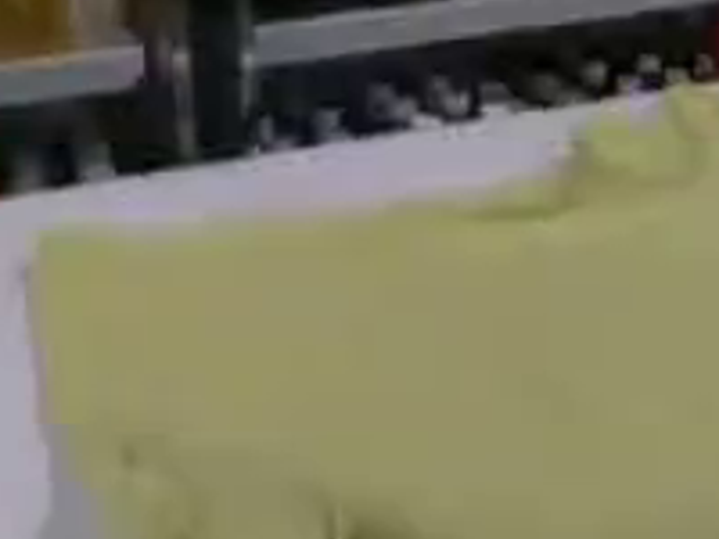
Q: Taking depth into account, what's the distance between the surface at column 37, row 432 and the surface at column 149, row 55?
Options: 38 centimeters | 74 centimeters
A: 74 centimeters
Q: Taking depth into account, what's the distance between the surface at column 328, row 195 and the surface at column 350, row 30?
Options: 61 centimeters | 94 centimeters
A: 61 centimeters
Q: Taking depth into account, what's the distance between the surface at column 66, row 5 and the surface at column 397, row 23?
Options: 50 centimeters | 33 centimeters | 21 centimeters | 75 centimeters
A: 33 centimeters
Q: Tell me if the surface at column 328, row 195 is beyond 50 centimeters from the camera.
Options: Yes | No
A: Yes
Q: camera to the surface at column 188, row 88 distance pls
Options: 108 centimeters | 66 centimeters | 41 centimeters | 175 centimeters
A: 108 centimeters
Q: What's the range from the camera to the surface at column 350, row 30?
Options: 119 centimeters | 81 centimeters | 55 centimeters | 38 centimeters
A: 119 centimeters
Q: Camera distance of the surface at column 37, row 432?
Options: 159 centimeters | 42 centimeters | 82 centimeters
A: 42 centimeters
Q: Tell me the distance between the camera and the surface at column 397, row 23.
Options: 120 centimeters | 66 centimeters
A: 120 centimeters
